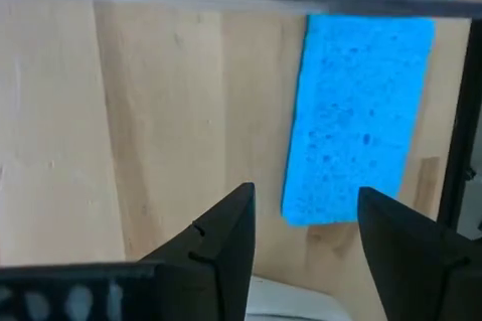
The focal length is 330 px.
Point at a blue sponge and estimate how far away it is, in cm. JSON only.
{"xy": [364, 59], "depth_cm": 14.7}
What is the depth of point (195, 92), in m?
0.136
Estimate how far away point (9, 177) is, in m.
0.119
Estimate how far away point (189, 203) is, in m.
0.149
